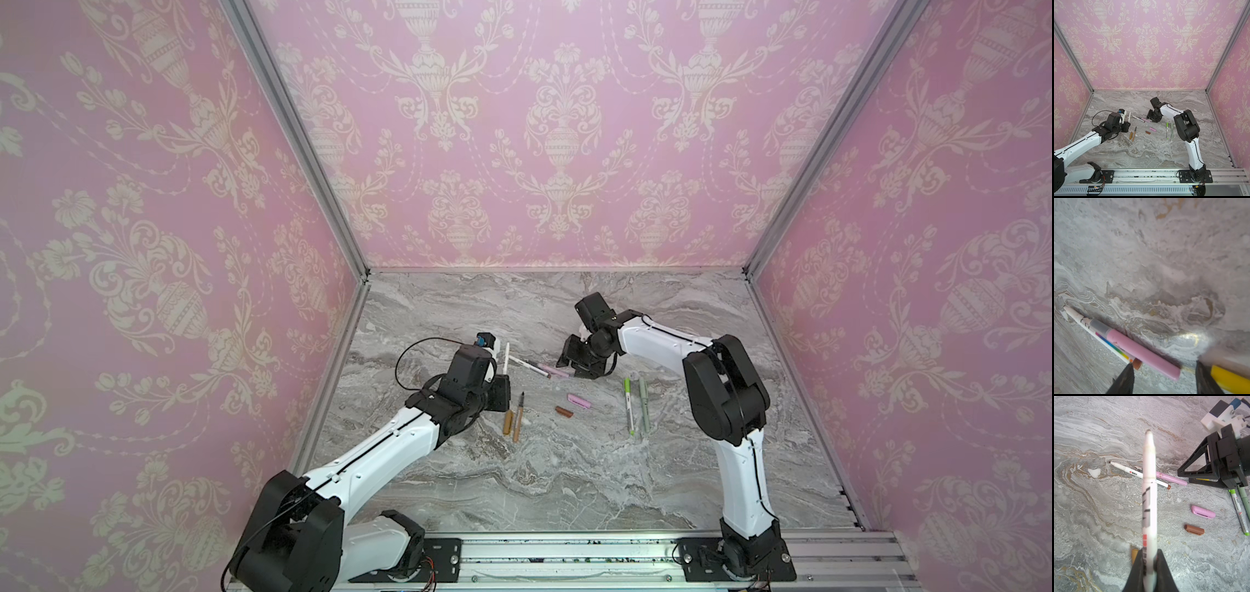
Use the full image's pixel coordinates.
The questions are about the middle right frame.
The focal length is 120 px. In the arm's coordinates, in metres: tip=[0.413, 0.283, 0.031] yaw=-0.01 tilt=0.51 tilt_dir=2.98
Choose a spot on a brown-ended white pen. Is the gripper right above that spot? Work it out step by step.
Brown-ended white pen: pixel (1110, 341)
Spot straight below the gripper: (1170, 356)
Offset right in the picture ≈ -0.061 m
Offset up in the picture ≈ 0.000 m
Picture right, in the arm's axes = (cos(yaw), sin(yaw)) = (cos(-0.01), sin(-0.01)) = (1.000, -0.010)
Picture up, in the arm's axes = (-sin(yaw), cos(yaw)) = (0.010, 1.000)
Move = offset right × picture right + offset up × picture up = -0.061 × (1.000, -0.010) + 0.000 × (0.010, 1.000) = (-0.061, 0.001) m
New position = tip + move = (0.413, 0.283) + (-0.061, 0.001) = (0.352, 0.284) m
Length of the move = √((-0.061)² + 0.001²) = 0.061 m
Lined up (within 0.02 m)? 0.061 ≥ 0.02, so no
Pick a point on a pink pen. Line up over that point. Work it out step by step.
Pink pen: pixel (1143, 354)
Spot straight below the gripper: (1170, 356)
Offset right in the picture ≈ -0.023 m
Offset up in the picture ≈ -0.001 m
Picture right, in the arm's axes = (cos(yaw), sin(yaw)) = (cos(-0.01), sin(-0.01)) = (1.000, -0.010)
Picture up, in the arm's axes = (-sin(yaw), cos(yaw)) = (0.010, 1.000)
Move = offset right × picture right + offset up × picture up = -0.023 × (1.000, -0.010) + (-0.001) × (0.010, 1.000) = (-0.023, -0.001) m
New position = tip + move = (0.413, 0.283) + (-0.023, -0.001) = (0.390, 0.282) m
Length of the move = √((-0.023)² + (-0.001)²) = 0.023 m
Lined up already (within 0.02 m)? 0.023 ≥ 0.02, so no
